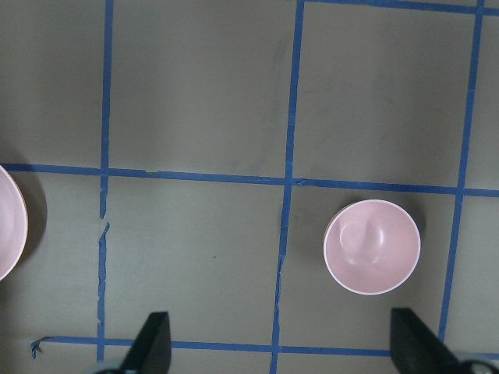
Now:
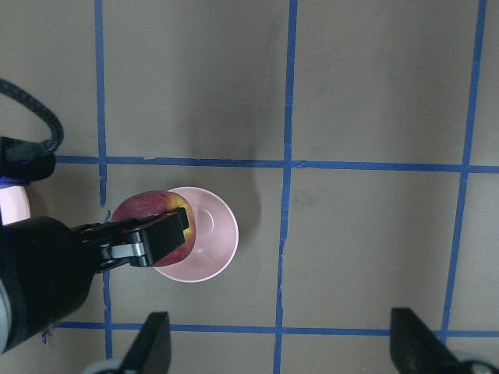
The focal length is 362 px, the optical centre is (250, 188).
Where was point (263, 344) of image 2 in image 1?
[259, 363]
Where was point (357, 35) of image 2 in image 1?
[359, 60]
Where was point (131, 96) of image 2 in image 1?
[136, 109]
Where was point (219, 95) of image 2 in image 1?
[223, 112]
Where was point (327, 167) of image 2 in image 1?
[327, 185]
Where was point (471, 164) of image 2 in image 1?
[466, 187]
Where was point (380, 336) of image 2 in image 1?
[376, 357]
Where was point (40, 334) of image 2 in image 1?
[30, 348]
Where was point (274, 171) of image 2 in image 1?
[274, 189]
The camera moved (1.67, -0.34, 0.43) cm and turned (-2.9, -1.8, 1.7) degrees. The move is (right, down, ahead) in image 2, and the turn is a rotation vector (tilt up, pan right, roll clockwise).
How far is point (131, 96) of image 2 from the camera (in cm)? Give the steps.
Same point in image 1: (136, 109)
Lens distortion: small
Corrected for the turn = (136, 109) rotated by (2.9, 1.8, -1.7) degrees = (145, 94)
Parallax in x = 145 - 131 = 14 px
Pixels from centre = 145 - 250 = -105 px
Depth = (focal length * move right - pixels from centre * move ahead) / parallax = (362 * 1.67 - (-105) * 0.43) / 14 = (604.54 - (-45.15)) / 14 = 649.69 / 14 = 46.4 cm
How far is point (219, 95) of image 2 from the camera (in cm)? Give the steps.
Same point in image 1: (223, 112)
Lens distortion: small
Corrected for the turn = (223, 112) rotated by (2.9, 1.8, -1.7) degrees = (232, 93)
Parallax in x = 232 - 219 = 13 px
Pixels from centre = 232 - 250 = -18 px
Depth = (focal length * move right - pixels from centre * move ahead) / parallax = (362 * 1.67 - (-18) * 0.43) / 13 = (604.54 - (-7.74)) / 13 = 612.28 / 13 = 47.1 cm
